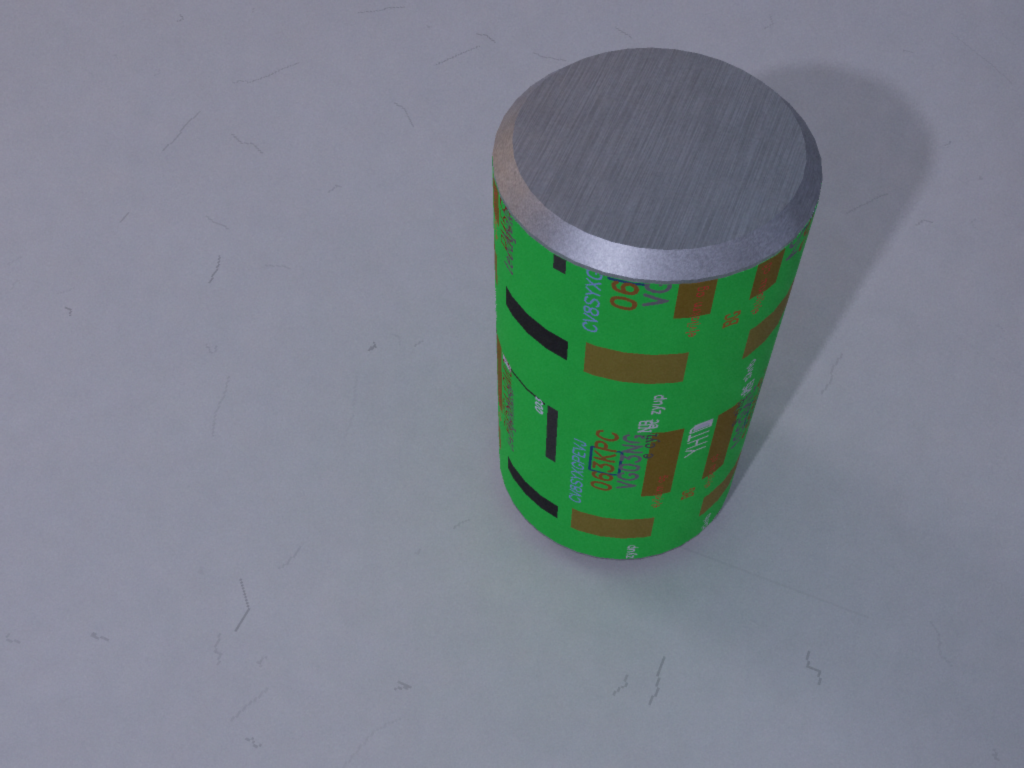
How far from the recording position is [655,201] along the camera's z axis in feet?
0.695

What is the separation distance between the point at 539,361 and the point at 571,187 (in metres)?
0.043

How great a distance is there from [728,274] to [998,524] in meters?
0.151

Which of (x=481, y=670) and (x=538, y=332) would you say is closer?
(x=538, y=332)

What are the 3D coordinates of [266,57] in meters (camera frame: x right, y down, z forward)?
(-0.094, -0.125, 0.426)

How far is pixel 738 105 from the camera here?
227mm

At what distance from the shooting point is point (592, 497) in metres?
0.274

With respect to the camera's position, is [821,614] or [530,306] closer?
[530,306]

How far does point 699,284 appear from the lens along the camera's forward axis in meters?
0.207

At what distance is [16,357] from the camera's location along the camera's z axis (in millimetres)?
344

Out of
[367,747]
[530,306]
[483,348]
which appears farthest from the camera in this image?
[483,348]

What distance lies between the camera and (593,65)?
23.5 centimetres

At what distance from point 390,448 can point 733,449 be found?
0.102m

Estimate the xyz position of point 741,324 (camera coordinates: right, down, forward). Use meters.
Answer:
(0.046, -0.012, 0.223)

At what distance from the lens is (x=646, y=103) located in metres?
0.228

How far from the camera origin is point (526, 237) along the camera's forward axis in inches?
8.46

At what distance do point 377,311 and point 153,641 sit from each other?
12.1 cm

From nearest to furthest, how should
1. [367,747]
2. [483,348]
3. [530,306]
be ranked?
1. [530,306]
2. [367,747]
3. [483,348]

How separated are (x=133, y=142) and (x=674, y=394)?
9.90 inches

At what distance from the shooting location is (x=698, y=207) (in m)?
0.211

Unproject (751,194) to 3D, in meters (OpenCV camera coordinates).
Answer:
(0.046, -0.036, 0.213)

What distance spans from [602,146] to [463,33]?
23.4cm
